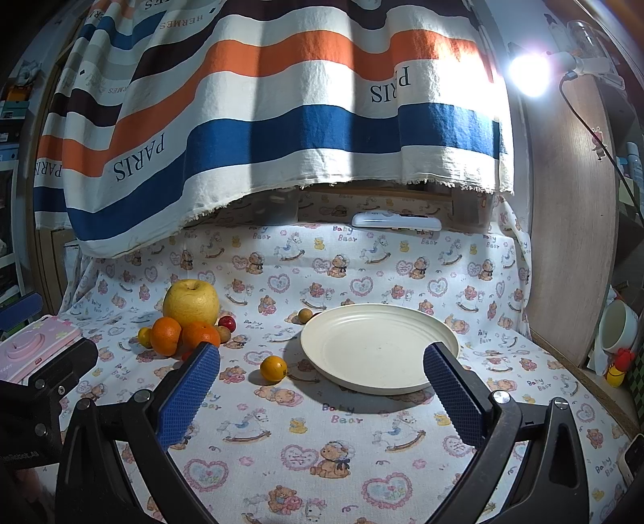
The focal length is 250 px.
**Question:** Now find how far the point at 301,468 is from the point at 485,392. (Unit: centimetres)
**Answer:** 14.9 centimetres

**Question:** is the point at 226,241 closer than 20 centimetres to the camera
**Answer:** Nope

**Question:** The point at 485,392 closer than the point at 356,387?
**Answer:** Yep

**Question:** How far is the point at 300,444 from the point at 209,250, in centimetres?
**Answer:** 32.6 centimetres

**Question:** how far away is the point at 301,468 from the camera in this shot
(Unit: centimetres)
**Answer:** 14.1 centimetres

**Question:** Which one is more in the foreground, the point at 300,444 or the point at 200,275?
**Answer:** The point at 300,444

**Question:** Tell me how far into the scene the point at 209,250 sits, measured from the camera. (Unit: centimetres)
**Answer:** 38.0 centimetres

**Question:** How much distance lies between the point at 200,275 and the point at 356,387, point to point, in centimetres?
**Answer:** 32.6 centimetres

